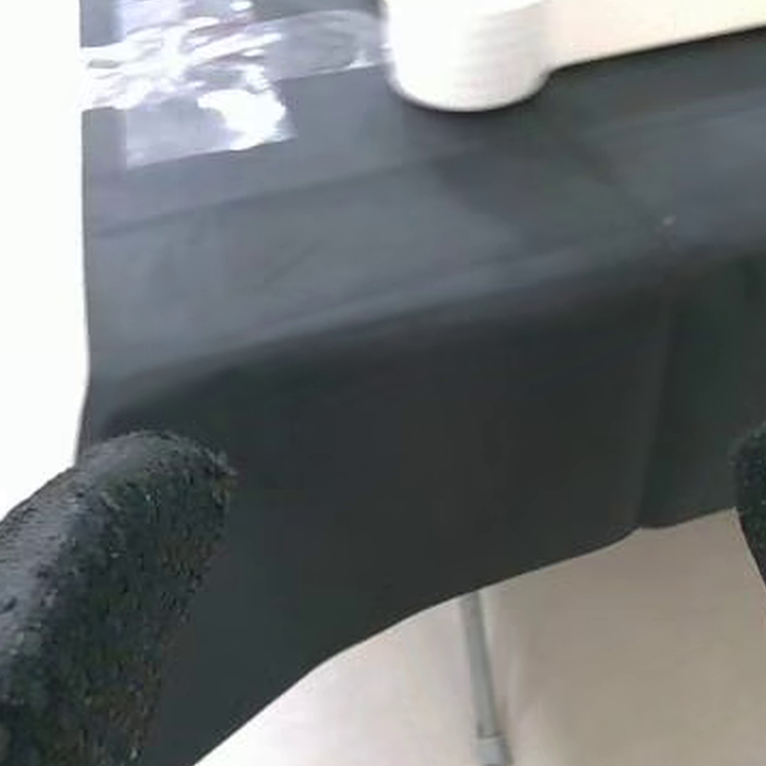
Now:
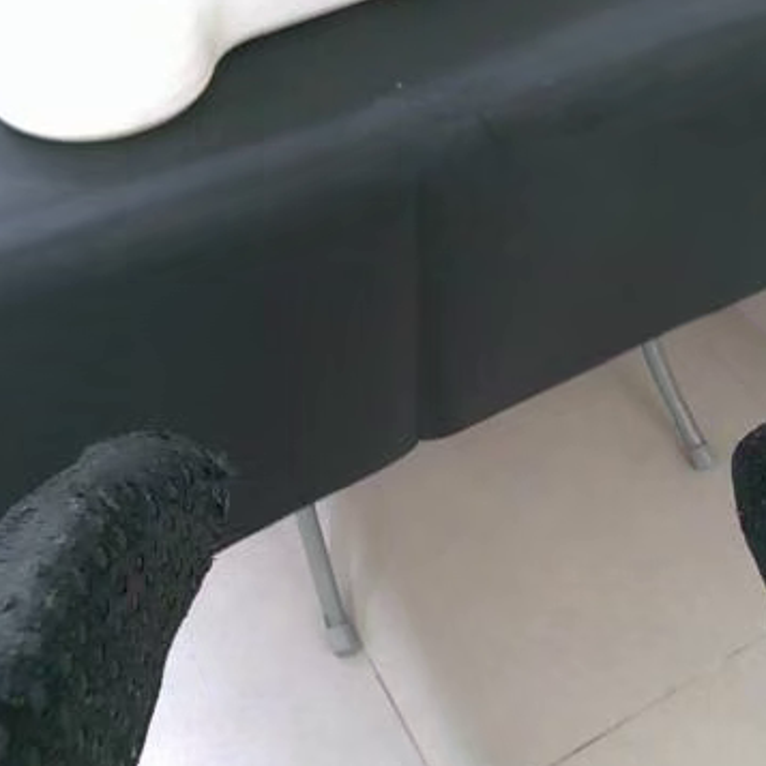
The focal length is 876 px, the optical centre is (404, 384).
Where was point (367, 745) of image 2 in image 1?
out of view
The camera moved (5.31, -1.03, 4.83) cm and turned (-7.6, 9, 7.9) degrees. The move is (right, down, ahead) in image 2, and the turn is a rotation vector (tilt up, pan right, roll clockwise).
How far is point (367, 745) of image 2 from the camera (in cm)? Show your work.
Same point in image 1: out of view, so can't triangulate
Depth by eye ≈ 83.5 cm
